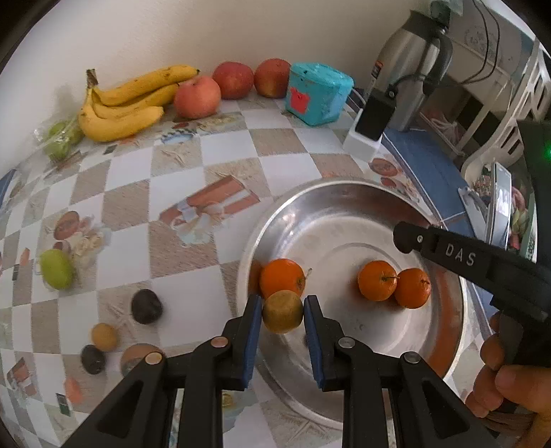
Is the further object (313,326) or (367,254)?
(367,254)

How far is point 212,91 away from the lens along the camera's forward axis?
265 millimetres

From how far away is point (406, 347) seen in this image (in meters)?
0.159

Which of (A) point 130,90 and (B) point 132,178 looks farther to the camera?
(A) point 130,90

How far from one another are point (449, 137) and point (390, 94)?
14.91 inches

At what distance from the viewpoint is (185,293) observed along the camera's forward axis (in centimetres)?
16.8

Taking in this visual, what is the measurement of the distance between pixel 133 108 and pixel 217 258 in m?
0.293

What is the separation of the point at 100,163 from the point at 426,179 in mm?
503

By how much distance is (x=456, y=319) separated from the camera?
0.499ft

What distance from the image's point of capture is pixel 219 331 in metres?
0.156

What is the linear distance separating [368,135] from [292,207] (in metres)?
0.174

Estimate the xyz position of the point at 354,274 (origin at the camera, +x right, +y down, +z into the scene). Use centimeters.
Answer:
(7.5, 4.7, 19.5)

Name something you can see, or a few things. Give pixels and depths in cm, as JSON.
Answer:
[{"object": "bench", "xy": [222, 141], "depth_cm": 26.6}, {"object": "metal bowl", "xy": [347, 192], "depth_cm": 21.5}, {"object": "yellow-green fruit", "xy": [283, 312], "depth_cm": 11.2}]

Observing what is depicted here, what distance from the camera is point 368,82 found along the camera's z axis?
0.446m

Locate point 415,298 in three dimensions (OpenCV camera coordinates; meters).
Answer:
(0.126, 0.064, 0.159)

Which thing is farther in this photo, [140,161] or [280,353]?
[140,161]

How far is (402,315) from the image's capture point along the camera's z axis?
0.177m

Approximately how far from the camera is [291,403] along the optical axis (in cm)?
10.6
